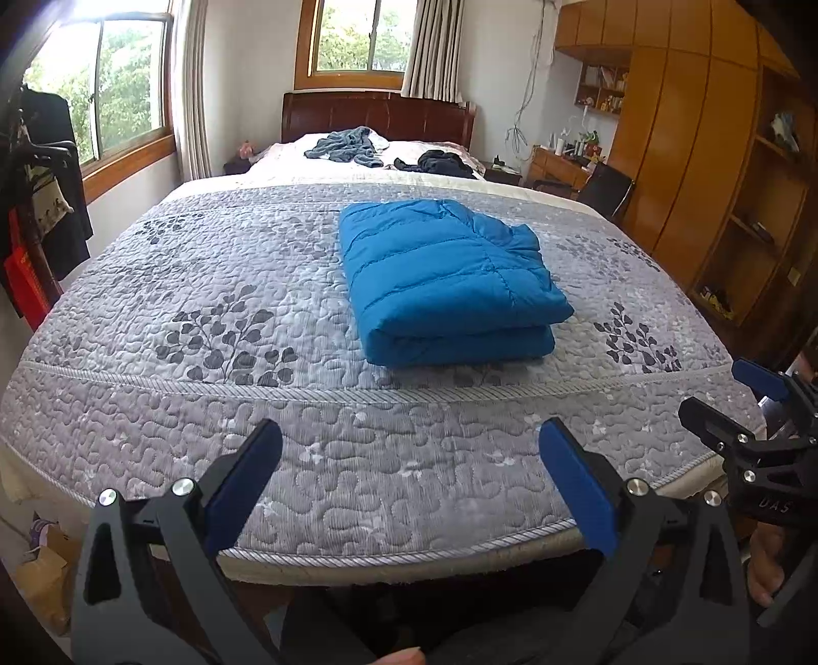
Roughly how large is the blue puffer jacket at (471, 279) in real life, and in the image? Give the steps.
Real size ≈ 22.0 cm
Endpoints: (347, 287), (550, 275)
Size in the image = √((550 − 347)² + (287 − 275)²) = 203 px
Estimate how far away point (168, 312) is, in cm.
31.7
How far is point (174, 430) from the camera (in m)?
0.214
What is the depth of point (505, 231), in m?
0.383
